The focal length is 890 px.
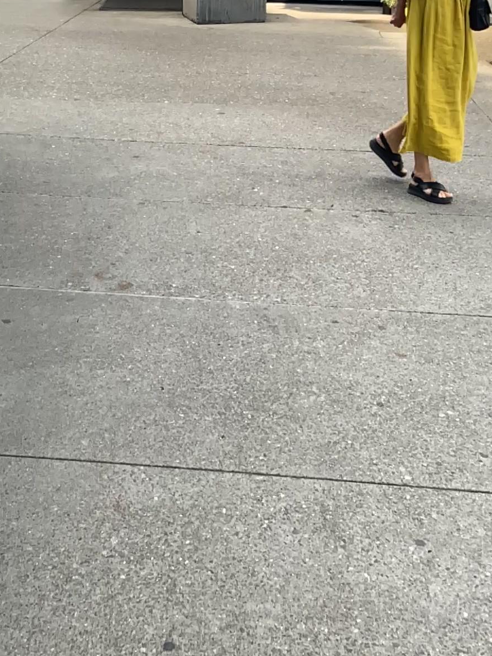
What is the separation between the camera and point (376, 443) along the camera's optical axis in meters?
2.55

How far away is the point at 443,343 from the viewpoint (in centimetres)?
314

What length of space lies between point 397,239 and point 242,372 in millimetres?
1471

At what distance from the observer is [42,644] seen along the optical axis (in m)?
1.80

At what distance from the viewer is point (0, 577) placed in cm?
197

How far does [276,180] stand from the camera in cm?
473

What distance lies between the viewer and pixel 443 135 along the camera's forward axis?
14.3ft

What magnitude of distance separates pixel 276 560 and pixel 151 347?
112 cm

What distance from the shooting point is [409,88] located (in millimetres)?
4333

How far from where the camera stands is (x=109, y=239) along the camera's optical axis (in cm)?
391

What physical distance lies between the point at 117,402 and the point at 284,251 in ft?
4.67

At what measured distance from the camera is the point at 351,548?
7.01ft

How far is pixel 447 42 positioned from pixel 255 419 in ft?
7.89

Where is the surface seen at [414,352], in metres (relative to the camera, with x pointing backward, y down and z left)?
(-3.07, 0.08, -0.57)

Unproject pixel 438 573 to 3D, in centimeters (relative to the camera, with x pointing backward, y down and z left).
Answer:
(-207, 56, -44)

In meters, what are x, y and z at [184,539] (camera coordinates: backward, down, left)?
(-2.13, 0.51, 0.15)
